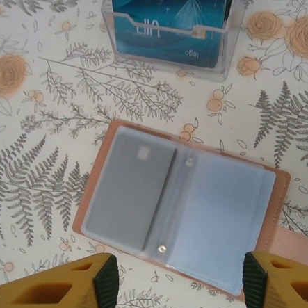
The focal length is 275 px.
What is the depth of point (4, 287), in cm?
6.8
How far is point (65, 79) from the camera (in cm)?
26.5
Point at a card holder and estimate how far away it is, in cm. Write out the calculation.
Position in the image: (231, 208)
Edge pixels: (201, 281), (243, 159)
Size in the image = √((243 − 201)² + (281 − 159)²) = 129 px
True size ≈ 10.0 cm
Distance from the camera = focal length × true size / size in the image = 275 × 10.0 / 129 = 21.3 cm
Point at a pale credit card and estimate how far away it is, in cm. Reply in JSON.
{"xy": [130, 192], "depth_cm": 22.6}
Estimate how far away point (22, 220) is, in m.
0.250
